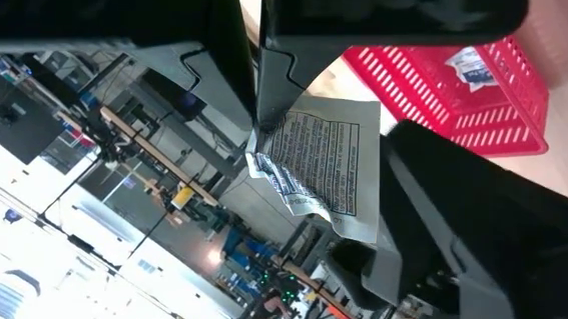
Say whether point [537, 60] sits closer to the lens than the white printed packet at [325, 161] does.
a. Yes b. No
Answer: b.
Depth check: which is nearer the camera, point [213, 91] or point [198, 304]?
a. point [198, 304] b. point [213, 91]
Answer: b.
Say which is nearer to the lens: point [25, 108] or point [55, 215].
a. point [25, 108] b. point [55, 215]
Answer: a.
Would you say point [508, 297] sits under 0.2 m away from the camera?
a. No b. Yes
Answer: b.
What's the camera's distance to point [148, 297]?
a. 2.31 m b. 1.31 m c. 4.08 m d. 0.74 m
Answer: c.
